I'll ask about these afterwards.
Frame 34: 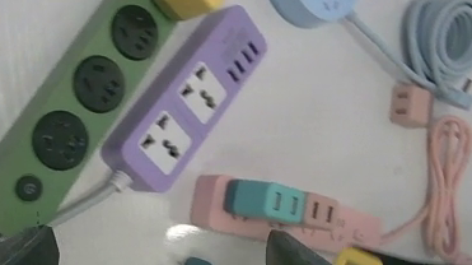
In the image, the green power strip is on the left.
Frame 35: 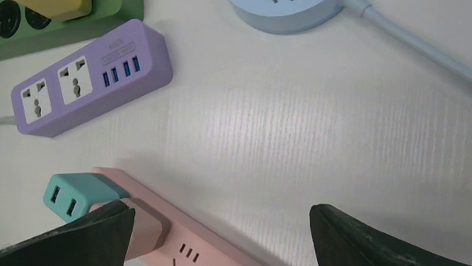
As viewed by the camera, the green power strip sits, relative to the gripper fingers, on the left.
